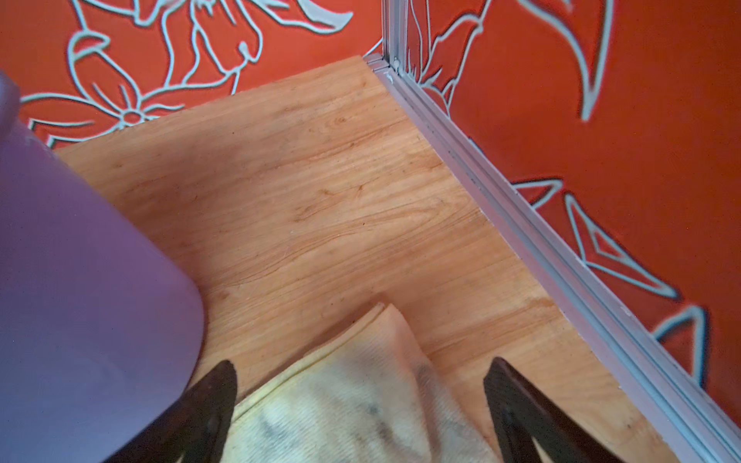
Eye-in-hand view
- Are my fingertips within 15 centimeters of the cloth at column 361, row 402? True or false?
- true
